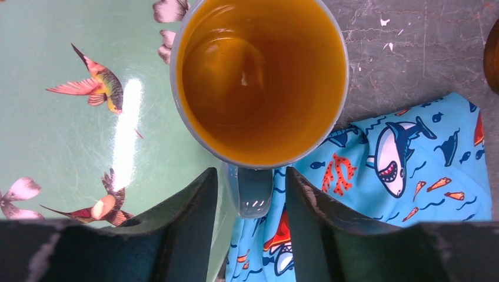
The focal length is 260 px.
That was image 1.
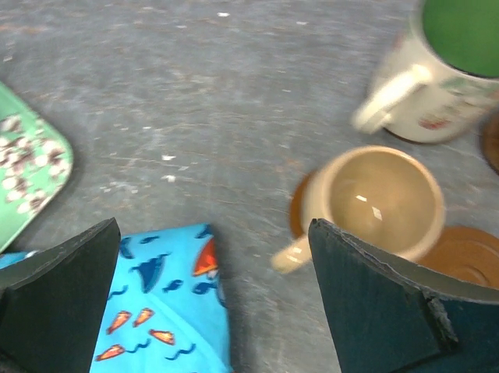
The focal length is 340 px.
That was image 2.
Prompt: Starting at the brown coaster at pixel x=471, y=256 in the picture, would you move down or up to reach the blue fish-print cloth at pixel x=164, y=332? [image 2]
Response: down

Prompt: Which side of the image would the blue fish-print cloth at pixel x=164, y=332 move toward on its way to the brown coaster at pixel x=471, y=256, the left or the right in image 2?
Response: right

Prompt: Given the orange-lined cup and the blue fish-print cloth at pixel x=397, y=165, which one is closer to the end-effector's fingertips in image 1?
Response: orange-lined cup

